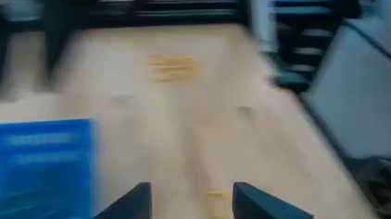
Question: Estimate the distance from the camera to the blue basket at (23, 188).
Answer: roughly 30.1 cm

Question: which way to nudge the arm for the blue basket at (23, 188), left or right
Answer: left

